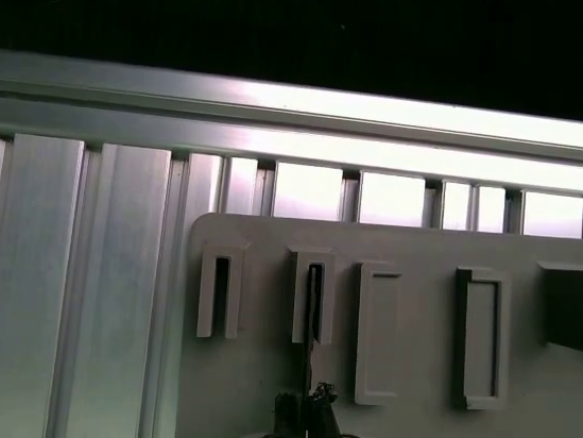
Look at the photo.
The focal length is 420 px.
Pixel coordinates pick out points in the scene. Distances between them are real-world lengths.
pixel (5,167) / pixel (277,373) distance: 152 millimeters
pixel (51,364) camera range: 176 millimeters
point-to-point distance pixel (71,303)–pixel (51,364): 28 millimeters
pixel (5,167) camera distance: 182 millimeters
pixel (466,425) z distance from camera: 187 millimeters
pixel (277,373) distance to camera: 181 millimeters
